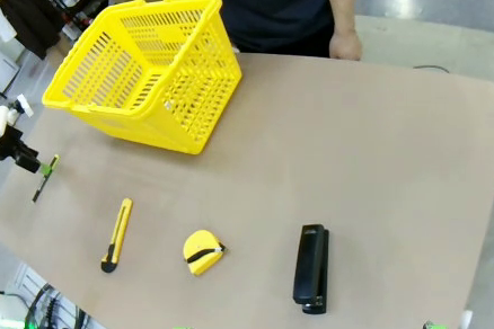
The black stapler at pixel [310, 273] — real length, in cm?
12.0 centimeters
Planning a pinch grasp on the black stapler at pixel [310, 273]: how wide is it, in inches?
1.6 inches
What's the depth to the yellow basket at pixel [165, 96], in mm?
601 millimeters
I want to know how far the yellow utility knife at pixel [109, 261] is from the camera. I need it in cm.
68.4 centimeters
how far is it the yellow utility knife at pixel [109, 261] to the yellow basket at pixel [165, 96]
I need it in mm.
316 millimeters
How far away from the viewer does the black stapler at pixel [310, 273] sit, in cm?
52.3 centimeters
